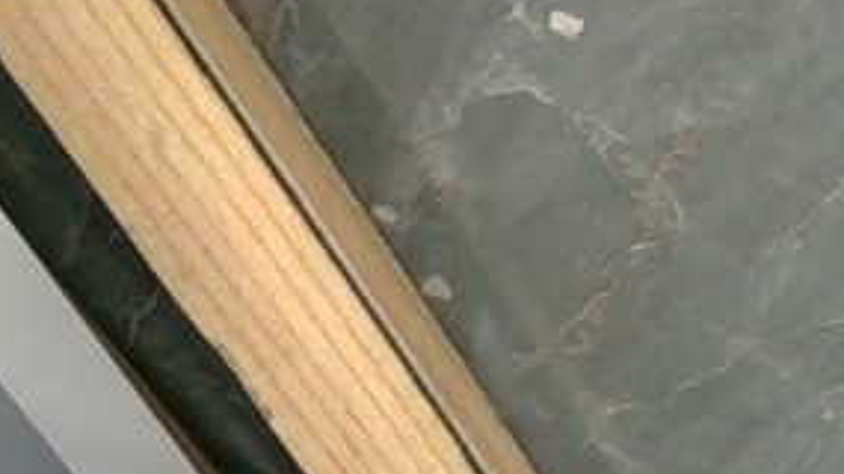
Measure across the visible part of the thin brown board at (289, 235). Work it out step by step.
Real size ~ 2.1 cm
Edges: (186, 310), (347, 193)
Apparent size = sqrt((347 - 186)**2 + (310 - 193)**2) = 199 px
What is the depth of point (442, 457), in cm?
14.8
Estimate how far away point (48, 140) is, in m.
0.135
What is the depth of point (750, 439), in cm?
15.4
